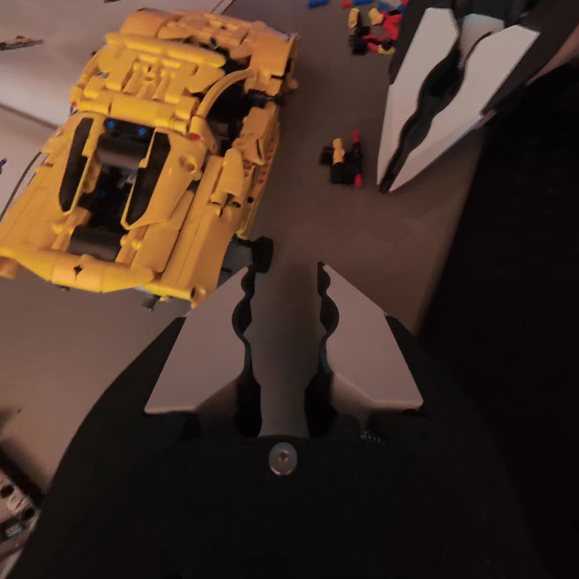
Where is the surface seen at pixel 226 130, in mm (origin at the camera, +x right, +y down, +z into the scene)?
(-45, -115, 176)

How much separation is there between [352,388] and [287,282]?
0.368ft

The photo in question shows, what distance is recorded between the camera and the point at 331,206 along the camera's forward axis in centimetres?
19.4

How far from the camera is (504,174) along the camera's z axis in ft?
0.627

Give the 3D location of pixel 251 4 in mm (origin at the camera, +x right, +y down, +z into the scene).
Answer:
(-40, -308, 262)

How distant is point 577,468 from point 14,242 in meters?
0.312

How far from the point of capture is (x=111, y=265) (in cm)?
11.4

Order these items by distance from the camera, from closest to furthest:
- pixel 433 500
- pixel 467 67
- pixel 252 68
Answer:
pixel 433 500 → pixel 467 67 → pixel 252 68

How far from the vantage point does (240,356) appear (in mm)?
77

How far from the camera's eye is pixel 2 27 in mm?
202

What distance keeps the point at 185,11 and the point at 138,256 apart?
0.230 metres

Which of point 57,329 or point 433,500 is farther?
point 57,329

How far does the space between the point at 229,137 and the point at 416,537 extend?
0.216m

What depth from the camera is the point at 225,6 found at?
25.7 centimetres

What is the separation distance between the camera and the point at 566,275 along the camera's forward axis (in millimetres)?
166

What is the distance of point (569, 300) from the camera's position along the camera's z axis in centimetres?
16.1

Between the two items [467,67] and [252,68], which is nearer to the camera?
[467,67]
